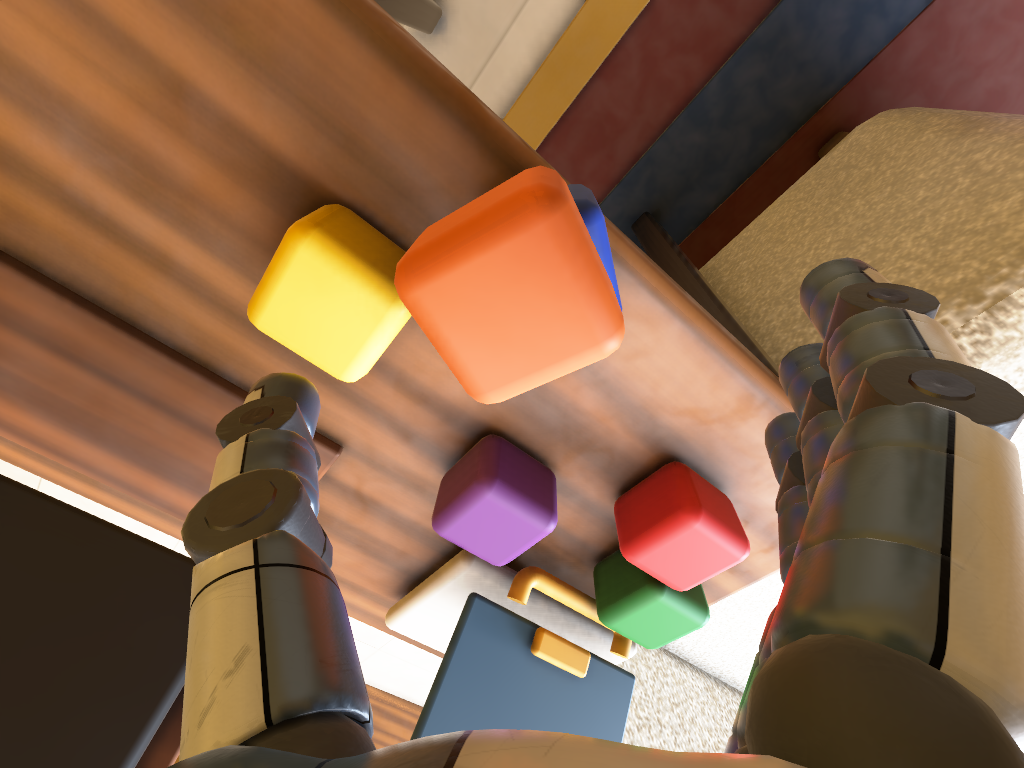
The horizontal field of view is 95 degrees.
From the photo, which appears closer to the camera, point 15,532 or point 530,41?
point 15,532

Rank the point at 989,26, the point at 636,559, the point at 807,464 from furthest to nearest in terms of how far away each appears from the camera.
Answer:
1. the point at 989,26
2. the point at 636,559
3. the point at 807,464

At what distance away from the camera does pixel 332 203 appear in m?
0.22

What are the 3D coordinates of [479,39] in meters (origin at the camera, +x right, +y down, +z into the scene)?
(-0.057, -0.604, 0.815)

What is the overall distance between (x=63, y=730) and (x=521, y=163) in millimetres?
260

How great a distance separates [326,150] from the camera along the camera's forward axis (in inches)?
8.25

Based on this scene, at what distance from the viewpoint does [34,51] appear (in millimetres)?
195

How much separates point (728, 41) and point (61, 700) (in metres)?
1.05

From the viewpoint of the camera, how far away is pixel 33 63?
197mm

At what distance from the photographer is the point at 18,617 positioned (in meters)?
0.15

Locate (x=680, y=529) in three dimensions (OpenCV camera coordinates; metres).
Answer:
(0.095, 0.082, 0.261)

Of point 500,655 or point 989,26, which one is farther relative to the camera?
point 989,26

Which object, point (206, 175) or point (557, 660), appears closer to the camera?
point (206, 175)

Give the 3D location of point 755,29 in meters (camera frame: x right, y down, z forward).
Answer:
(0.398, -0.580, 0.760)

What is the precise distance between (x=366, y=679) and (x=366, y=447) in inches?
91.77

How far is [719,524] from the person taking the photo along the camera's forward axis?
0.26 metres

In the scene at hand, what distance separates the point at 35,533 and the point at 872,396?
0.25 m

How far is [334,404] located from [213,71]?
172 mm

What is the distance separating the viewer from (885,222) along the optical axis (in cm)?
51.8

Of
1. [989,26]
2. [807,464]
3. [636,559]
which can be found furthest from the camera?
[989,26]

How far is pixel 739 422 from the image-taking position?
0.28 metres

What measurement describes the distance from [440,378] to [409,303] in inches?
5.26

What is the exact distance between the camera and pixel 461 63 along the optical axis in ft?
2.74
